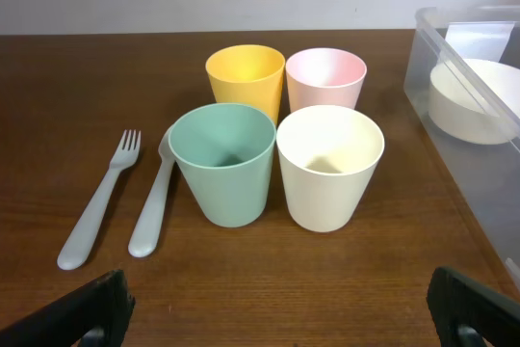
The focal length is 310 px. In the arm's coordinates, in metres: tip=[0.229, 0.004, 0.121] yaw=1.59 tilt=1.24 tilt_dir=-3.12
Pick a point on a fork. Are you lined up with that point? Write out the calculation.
Fork: pixel (80, 242)
Spot straight below the gripper: below the picture
Error right in the picture ≈ -0.165 m
Error up in the picture ≈ 0.095 m
Picture right, in the arm's axes = (cos(yaw), sin(yaw)) = (cos(1.59), sin(1.59)) = (-0.019, 1.000)
Picture up, in the arm's axes = (-sin(yaw), cos(yaw)) = (-1.000, -0.019)
Move = error right × picture right + error up × picture up = -0.165 × (-0.019, 1.000) + 0.095 × (-1.000, -0.019) = (-0.092, -0.167) m
Goal = tip + move = (0.229, 0.004) + (-0.092, -0.167) = (0.137, -0.163) m
Length of the move = √((-0.092)² + (-0.167)²) = 0.191 m
Lined up (within 0.02 m)? 0.191 ≥ 0.02, so no
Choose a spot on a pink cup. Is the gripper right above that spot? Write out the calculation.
Pink cup: pixel (325, 70)
Spot straight below the gripper: below the picture
Error right in the picture ≈ 0.044 m
Error up in the picture ≈ 0.268 m
Picture right, in the arm's axes = (cos(yaw), sin(yaw)) = (cos(1.59), sin(1.59)) = (-0.019, 1.000)
Picture up, in the arm's axes = (-sin(yaw), cos(yaw)) = (-1.000, -0.019)
Move = error right × picture right + error up × picture up = 0.044 × (-0.019, 1.000) + 0.268 × (-1.000, -0.019) = (-0.269, 0.039) m
Goal = tip + move = (0.229, 0.004) + (-0.269, 0.039) = (-0.040, 0.043) m
Length of the move = √((-0.269)² + 0.039²) = 0.272 m
Lined up (within 0.02 m)? 0.272 ≥ 0.02, so no
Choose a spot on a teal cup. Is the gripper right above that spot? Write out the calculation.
Teal cup: pixel (222, 134)
Spot straight below the gripper: below the picture
Error right in the picture ≈ -0.053 m
Error up in the picture ≈ 0.172 m
Picture right, in the arm's axes = (cos(yaw), sin(yaw)) = (cos(1.59), sin(1.59)) = (-0.019, 1.000)
Picture up, in the arm's axes = (-sin(yaw), cos(yaw)) = (-1.000, -0.019)
Move = error right × picture right + error up × picture up = -0.053 × (-0.019, 1.000) + 0.172 × (-1.000, -0.019) = (-0.171, -0.056) m
Goal = tip + move = (0.229, 0.004) + (-0.171, -0.056) = (0.058, -0.052) m
Length of the move = √((-0.171)² + (-0.056)²) = 0.180 m
Lined up (within 0.02 m)? 0.180 ≥ 0.02, so no
